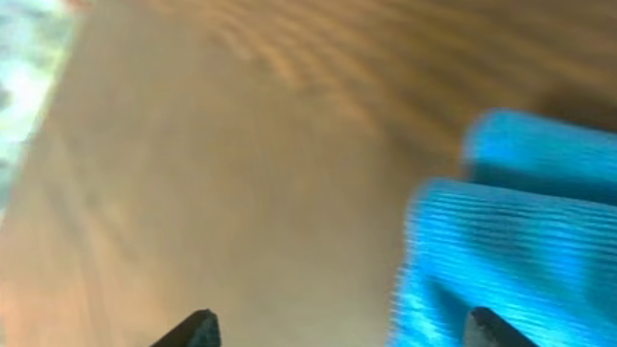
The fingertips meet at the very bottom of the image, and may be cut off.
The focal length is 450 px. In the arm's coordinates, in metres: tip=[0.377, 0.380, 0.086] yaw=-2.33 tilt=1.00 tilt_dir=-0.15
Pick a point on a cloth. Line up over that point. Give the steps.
Cloth: pixel (605, 234)
Going straight down, the gripper lands at: (452, 342)
Offset right in the image ≈ 0.044 m
Offset up in the image ≈ 0.025 m
Image right, in the arm's axes = (cos(yaw), sin(yaw)) = (cos(-2.33), sin(-2.33)) = (-0.688, -0.725)
Image up, in the arm's axes = (-sin(yaw), cos(yaw)) = (0.725, -0.688)
Move = offset right × image right + offset up × image up = 0.044 × (-0.688, -0.725) + 0.025 × (0.725, -0.688) = (-0.012, -0.049) m
New position = tip + move = (0.377, 0.380) + (-0.012, -0.049) = (0.365, 0.331) m
Length of the move = √((-0.012)² + (-0.049)²) = 0.050 m
Lined up before moving (within 0.02 m)? 0.050 ≥ 0.02, so no
